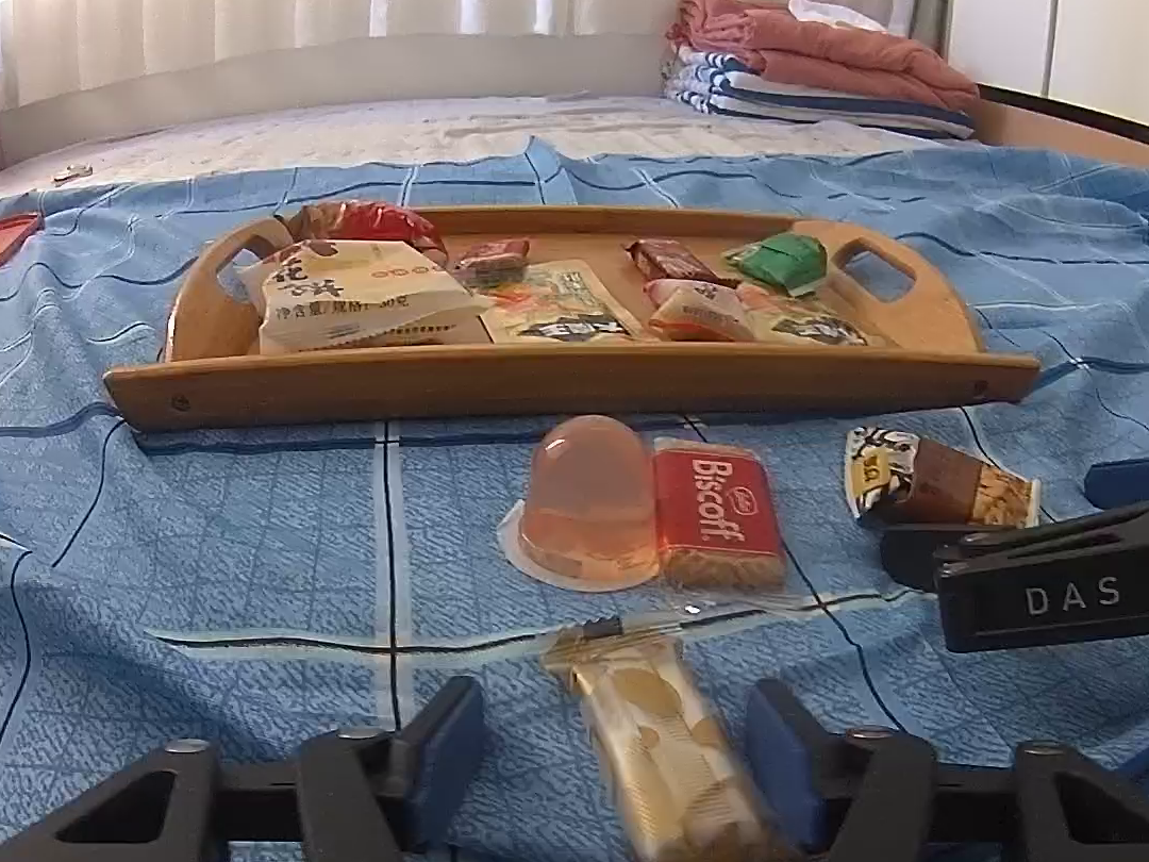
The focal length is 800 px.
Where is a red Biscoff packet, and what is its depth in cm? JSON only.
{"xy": [716, 524], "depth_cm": 21.7}
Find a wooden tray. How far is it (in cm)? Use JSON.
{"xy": [213, 375], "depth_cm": 25.5}
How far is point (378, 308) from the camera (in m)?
0.290
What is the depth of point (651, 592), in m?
0.202
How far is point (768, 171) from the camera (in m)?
0.718
